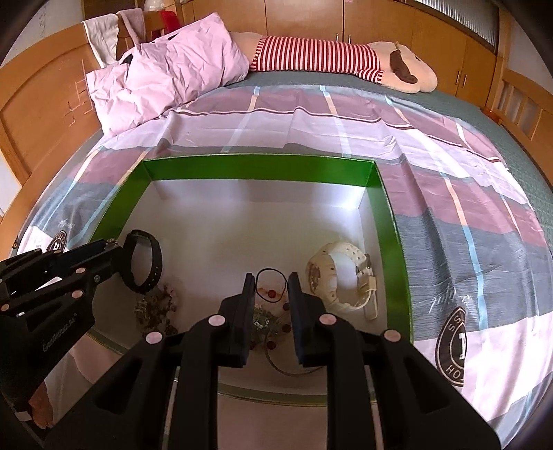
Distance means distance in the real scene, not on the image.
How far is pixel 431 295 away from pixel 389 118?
1.368ft

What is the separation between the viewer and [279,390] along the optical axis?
5.46 inches

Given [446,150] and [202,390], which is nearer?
[202,390]

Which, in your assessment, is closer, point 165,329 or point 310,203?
point 165,329

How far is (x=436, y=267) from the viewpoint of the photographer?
184 millimetres

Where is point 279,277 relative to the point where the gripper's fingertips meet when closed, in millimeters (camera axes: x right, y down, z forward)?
(6, 13, 73)

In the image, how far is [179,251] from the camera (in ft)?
0.742

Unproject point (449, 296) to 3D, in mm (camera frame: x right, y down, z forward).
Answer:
(178, 71, 151)

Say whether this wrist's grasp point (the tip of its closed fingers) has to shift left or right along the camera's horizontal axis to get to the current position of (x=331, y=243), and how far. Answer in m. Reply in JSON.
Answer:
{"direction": "right", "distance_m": 0.051}

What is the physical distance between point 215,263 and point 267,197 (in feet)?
0.319

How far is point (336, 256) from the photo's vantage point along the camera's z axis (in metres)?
0.211

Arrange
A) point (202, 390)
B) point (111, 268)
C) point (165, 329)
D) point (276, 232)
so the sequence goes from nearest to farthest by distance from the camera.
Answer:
point (202, 390) < point (111, 268) < point (165, 329) < point (276, 232)

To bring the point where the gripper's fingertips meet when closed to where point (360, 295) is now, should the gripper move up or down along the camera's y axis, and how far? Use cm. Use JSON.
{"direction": "down", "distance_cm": 2.6}

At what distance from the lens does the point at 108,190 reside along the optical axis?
31.2 cm

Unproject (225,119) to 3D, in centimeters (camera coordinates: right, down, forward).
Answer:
(-10.6, -23.6, 42.4)

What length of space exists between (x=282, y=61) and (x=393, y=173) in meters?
0.719

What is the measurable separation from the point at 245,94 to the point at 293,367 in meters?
0.611

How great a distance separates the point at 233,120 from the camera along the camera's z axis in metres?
0.417

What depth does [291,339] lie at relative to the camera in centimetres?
16.5

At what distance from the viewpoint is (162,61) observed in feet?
1.386

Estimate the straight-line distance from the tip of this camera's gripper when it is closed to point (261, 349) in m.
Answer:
0.077

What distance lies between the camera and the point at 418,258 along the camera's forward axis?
20.1cm

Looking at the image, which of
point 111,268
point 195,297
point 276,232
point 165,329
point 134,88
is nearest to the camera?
point 111,268

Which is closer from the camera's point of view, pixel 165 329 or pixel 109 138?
pixel 165 329

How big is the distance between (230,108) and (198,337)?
20.58 inches

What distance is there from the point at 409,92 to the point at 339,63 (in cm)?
30.3

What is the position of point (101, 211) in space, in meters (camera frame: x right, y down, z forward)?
(-0.297, -0.025, 0.280)
